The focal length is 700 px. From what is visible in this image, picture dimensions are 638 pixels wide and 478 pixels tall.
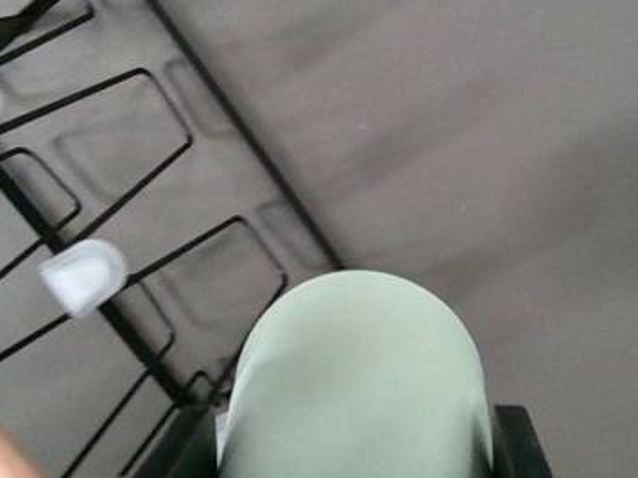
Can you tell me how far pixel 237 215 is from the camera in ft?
1.224

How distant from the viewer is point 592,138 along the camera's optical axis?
0.327 metres

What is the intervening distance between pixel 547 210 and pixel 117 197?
228mm

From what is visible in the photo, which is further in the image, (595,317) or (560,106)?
(595,317)

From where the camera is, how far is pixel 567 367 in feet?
1.237

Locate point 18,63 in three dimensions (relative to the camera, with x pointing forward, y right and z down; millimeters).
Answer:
(365, -153, -90)

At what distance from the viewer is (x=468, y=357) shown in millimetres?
170

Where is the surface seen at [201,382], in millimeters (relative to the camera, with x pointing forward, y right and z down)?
(418, -68, 83)

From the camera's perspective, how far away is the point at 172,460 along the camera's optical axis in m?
0.136

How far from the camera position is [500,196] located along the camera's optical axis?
34.7cm

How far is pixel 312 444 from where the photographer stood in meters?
0.137

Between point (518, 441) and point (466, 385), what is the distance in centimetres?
2.3

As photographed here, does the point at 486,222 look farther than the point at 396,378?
Yes

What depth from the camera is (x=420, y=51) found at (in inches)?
12.86

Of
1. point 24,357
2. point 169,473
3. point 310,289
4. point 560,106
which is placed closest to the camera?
point 169,473

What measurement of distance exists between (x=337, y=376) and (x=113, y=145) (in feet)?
0.851

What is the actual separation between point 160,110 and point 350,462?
0.268 m

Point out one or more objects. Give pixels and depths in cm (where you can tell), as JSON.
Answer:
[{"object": "holder", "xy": [77, 237]}, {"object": "green cup", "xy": [348, 443], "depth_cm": 13.5}]
